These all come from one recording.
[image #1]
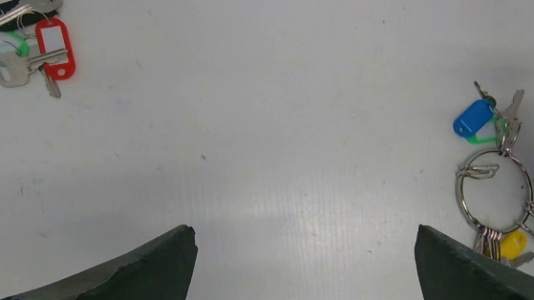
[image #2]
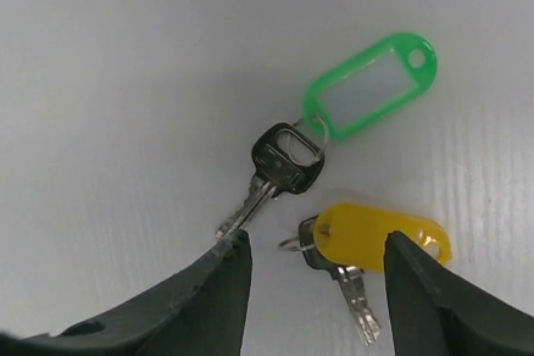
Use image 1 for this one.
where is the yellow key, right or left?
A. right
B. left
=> A. right
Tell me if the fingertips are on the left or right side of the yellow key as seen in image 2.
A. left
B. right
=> A. left
